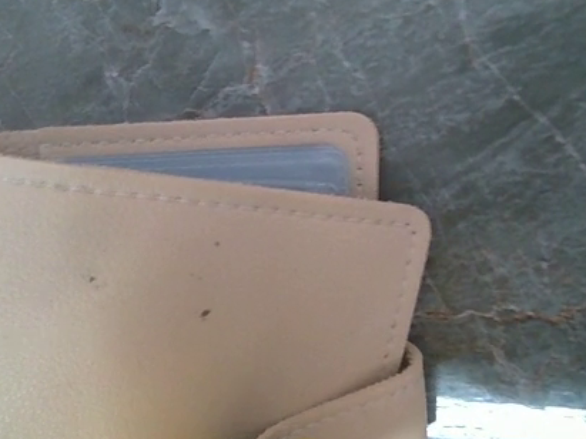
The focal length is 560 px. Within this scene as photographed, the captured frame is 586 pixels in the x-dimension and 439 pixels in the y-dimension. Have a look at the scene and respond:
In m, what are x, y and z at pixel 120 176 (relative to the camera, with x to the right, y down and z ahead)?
(-0.025, -0.006, 0.081)

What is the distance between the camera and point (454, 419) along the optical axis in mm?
109

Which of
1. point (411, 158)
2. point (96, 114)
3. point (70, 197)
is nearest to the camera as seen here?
point (70, 197)

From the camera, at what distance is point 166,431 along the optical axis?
89mm

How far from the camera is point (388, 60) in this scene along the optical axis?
3.92 inches

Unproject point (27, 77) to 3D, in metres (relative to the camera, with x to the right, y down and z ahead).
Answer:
(-0.062, -0.033, 0.129)

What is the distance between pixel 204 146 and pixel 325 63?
0.094ft

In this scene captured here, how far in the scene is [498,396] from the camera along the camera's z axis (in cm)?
10.5

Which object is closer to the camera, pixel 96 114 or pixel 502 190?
pixel 502 190

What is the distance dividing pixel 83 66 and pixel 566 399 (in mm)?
119

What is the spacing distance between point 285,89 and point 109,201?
0.042 metres

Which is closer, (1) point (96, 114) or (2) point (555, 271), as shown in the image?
(2) point (555, 271)

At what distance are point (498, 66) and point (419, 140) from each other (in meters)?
0.017

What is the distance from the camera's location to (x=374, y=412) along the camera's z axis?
95 millimetres

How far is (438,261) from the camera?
0.341 feet

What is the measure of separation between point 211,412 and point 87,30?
0.085 metres

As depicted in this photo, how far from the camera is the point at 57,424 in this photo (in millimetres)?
88

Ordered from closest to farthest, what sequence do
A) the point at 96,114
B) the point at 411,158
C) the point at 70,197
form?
the point at 70,197
the point at 411,158
the point at 96,114

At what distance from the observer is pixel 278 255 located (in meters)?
0.087

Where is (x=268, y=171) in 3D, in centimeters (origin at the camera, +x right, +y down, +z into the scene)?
(-0.5, -0.9, 10.8)

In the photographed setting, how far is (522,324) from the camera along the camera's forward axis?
0.101 metres
